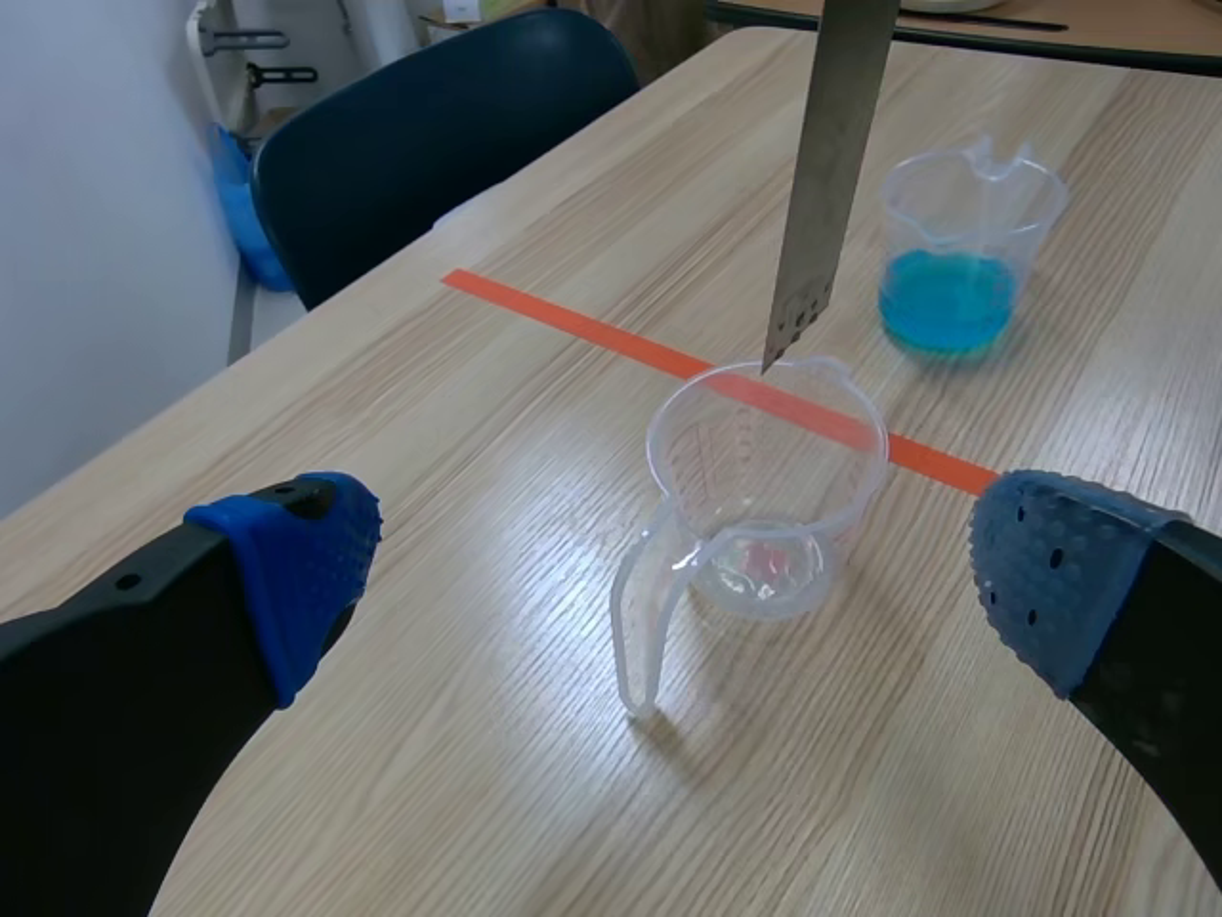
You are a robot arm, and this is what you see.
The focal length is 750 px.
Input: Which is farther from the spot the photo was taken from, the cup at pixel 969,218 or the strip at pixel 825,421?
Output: the cup
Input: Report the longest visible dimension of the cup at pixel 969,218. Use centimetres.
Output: 12.2 centimetres
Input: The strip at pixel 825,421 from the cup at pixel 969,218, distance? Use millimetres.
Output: 212 millimetres
